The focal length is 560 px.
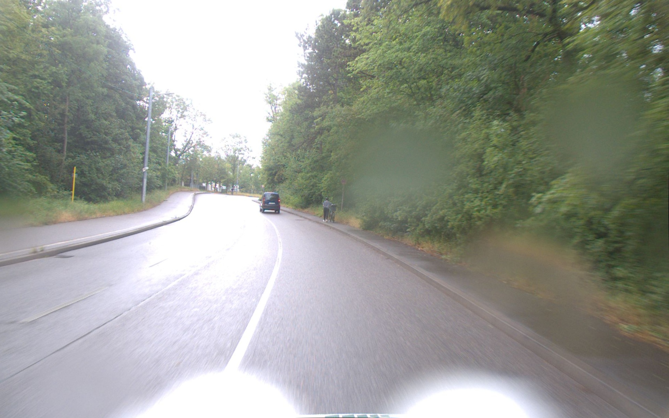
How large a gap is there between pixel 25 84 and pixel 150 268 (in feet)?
69.5

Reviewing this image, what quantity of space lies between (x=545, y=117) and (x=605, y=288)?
4220mm

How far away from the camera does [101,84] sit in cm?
4247

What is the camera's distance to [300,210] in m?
53.4

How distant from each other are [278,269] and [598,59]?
8364mm

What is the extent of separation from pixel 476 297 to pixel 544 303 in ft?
3.30

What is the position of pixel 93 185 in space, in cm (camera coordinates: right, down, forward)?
(-1642, -126, 3753)

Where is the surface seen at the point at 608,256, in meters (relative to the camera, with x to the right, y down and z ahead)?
(4.49, 0.81, 9.42)

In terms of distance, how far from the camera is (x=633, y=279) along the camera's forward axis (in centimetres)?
907

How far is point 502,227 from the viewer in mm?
13696

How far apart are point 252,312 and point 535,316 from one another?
152 inches

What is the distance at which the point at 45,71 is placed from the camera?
95.2ft

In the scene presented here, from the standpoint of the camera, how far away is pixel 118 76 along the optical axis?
145 feet

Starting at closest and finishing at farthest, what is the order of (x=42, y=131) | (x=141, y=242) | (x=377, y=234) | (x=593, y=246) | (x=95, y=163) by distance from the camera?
(x=593, y=246)
(x=141, y=242)
(x=377, y=234)
(x=42, y=131)
(x=95, y=163)

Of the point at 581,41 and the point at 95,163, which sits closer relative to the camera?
the point at 581,41

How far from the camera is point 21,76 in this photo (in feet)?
97.8

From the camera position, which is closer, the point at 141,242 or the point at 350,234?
the point at 141,242

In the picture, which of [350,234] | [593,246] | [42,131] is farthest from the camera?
[42,131]

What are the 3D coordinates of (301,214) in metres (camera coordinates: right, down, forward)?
(-3.32, 0.71, 48.01)

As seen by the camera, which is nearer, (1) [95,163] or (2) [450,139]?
(2) [450,139]

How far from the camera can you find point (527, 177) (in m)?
11.5

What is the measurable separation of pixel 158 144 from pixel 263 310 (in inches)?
2532

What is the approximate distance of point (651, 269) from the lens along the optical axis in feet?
25.7
